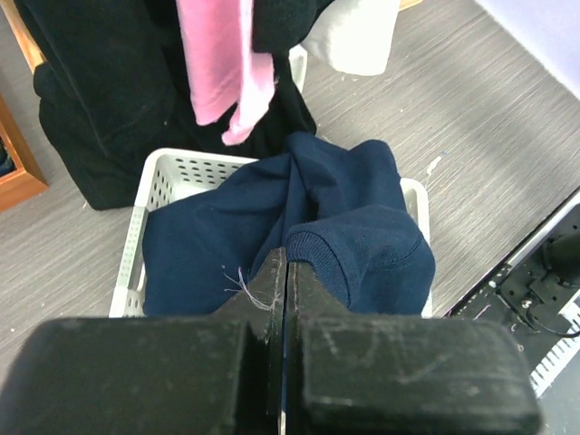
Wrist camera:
- Work out which of pixel (493, 346) and pixel (73, 13) is closer to the camera.
- Pixel (493, 346).
- How far from the camera would you say pixel (43, 196) is? A rough figure will do.
- Approximately 420mm.
- Let me know the depth of pixel (75, 292). A rough figure will do.
- Approximately 392mm.
- How far is pixel (420, 87) from where the picture was taken? A rough figure will do.
- Approximately 526mm.
- Pixel (333, 102) or pixel (166, 70), farther from camera?
- Pixel (333, 102).
- how far is pixel (166, 70) from pixel (420, 87) in real life
A rough figure will do.
- Approximately 414mm.
